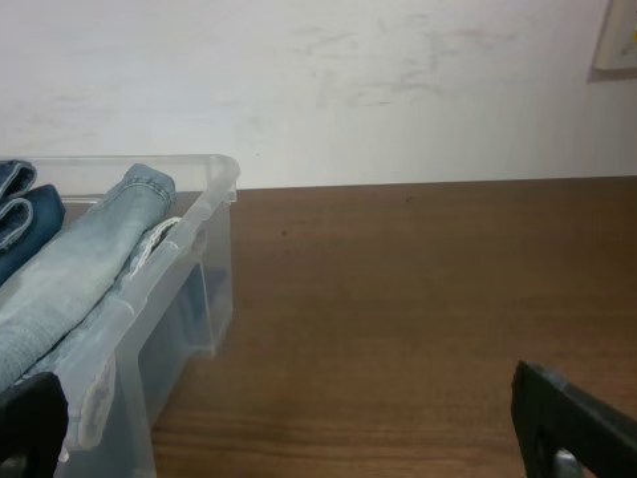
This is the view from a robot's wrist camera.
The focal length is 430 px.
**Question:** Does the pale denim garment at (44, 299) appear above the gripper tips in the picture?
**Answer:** yes

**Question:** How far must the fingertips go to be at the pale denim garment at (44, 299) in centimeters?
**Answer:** 18.7 centimetres

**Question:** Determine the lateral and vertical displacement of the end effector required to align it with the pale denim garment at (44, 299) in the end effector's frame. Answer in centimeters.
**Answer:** left 12.4 centimetres, down 5.8 centimetres

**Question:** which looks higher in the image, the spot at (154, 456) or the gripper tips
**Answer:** the gripper tips

